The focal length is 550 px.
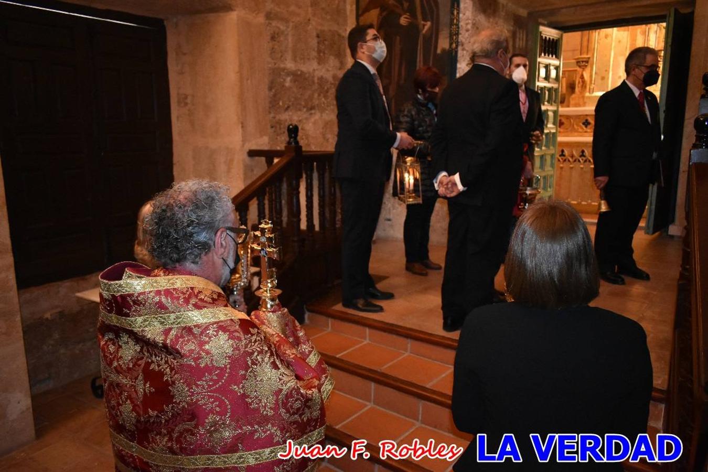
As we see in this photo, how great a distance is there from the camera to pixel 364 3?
577 cm

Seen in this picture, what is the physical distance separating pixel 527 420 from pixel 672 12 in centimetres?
554

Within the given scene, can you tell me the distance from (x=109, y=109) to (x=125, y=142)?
30 centimetres

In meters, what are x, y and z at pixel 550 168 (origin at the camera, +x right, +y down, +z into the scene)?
(2.34, -0.81, 6.54)

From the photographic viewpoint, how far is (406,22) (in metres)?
5.56

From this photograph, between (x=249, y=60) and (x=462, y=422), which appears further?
(x=249, y=60)

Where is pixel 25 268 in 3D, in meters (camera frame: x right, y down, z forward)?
(-2.44, 0.24, 4.09)

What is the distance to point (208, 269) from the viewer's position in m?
1.60

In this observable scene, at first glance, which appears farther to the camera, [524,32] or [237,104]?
[524,32]

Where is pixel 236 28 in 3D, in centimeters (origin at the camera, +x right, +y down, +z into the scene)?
(-98, -174, 461)

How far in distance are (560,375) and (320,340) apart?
8.40 feet

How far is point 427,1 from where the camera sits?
17.8ft

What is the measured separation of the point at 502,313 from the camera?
1.34 metres

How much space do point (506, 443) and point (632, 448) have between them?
12.1 inches

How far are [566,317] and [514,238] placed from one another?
0.22 m

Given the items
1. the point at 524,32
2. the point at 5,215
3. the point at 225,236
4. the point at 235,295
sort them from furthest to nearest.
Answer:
the point at 524,32 > the point at 5,215 > the point at 235,295 > the point at 225,236

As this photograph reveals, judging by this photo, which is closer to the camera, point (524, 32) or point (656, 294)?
point (656, 294)

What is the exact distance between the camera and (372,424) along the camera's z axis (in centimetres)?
299

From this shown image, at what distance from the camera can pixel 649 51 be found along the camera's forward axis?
3986 millimetres

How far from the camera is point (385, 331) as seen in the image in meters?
3.52

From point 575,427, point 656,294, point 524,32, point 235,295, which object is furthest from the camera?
point 524,32

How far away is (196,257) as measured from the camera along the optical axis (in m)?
1.57

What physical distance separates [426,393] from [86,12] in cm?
385
